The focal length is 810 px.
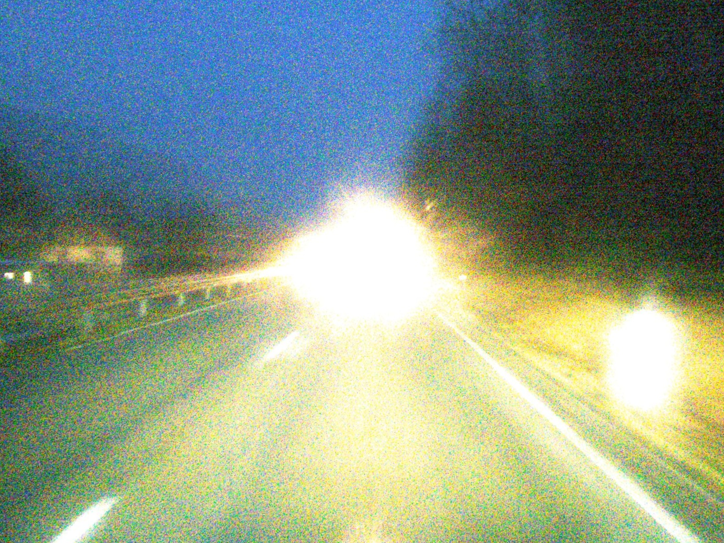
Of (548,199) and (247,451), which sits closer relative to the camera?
(247,451)

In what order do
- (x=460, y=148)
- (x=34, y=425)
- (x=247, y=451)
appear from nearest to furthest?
(x=247, y=451), (x=34, y=425), (x=460, y=148)

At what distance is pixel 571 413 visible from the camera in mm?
8240

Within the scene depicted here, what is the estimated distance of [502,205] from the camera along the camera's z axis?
4397 centimetres

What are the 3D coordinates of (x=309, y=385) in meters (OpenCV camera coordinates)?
(-0.65, 1.34, 10.01)

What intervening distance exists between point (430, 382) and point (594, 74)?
50.6 ft

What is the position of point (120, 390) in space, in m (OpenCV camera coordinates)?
(-2.75, 1.29, 9.34)

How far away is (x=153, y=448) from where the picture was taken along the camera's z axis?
6624 mm

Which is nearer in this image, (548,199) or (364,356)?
(364,356)

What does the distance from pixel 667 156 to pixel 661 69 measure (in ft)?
7.27

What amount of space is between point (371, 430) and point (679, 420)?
9.33ft

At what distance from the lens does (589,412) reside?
8562 millimetres

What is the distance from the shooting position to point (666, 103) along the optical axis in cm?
1908

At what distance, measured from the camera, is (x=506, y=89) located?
89.1 feet

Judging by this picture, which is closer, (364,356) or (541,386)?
(541,386)

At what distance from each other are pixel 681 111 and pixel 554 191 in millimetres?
15147

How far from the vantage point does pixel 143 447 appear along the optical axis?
255 inches

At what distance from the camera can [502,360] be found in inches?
494

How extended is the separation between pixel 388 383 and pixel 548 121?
888 inches

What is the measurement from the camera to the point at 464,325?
59.8 ft

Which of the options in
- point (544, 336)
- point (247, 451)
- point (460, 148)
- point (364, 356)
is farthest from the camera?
point (460, 148)

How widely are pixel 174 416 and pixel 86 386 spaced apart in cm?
236

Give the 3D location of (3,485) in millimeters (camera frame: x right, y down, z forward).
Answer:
(-2451, 1393, 5666)
